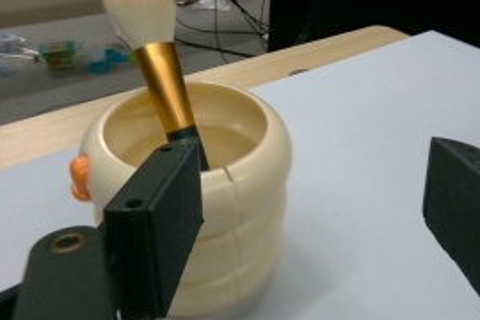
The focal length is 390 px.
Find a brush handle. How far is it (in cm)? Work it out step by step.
Location: (159, 61)
Opposite edges: (157, 112), (189, 103)
Size in the image = √((189 − 157)² + (112 − 103)²) = 33 px
Physical size ≈ 1.7 cm
Depth = focal length × physical size ÷ size in the image = 390 × 1.7 ÷ 33 = 20.1 cm
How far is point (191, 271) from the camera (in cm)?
18.0
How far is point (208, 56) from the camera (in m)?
1.834
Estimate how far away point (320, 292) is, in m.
0.228
